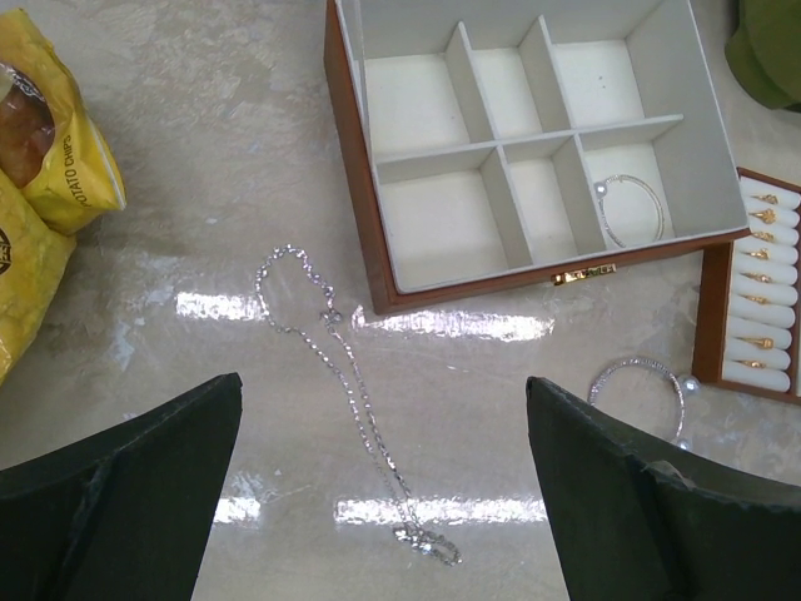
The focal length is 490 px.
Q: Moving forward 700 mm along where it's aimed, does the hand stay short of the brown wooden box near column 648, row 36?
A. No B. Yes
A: A
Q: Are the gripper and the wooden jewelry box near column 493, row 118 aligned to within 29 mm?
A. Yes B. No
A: B
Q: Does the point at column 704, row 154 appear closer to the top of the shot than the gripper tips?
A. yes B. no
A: A
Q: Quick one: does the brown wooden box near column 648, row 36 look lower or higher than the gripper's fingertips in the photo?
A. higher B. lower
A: A
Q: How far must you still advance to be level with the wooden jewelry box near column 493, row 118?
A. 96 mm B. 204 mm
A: B
